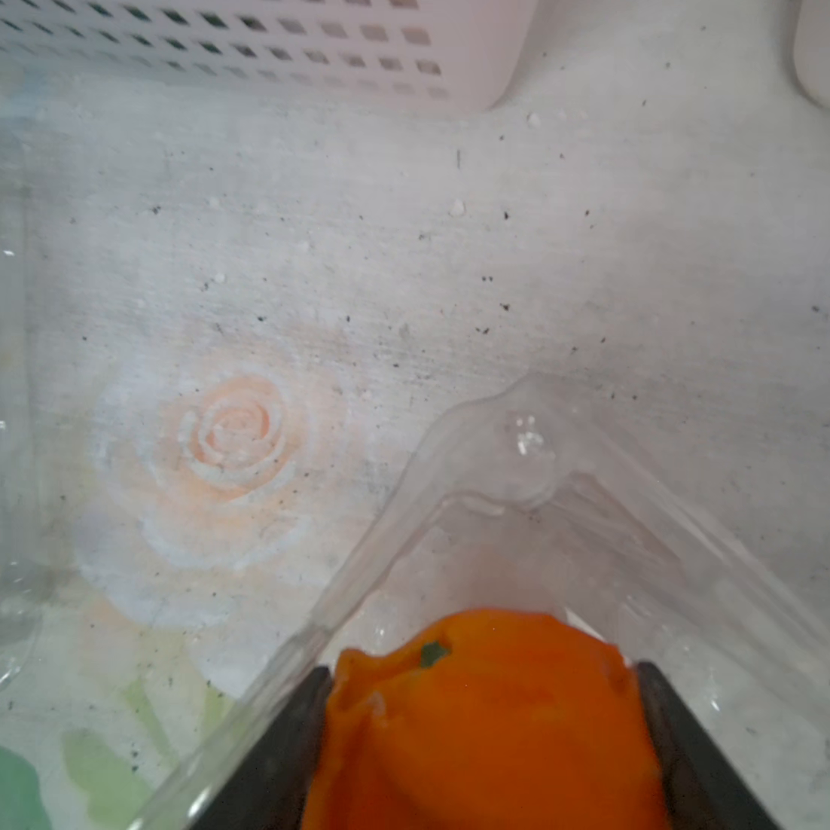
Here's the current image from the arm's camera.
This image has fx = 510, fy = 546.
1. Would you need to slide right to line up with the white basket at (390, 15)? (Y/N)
N
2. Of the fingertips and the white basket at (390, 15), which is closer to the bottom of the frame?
the fingertips
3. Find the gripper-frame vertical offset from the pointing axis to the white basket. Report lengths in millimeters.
up 111 mm
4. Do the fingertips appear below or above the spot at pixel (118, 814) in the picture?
above
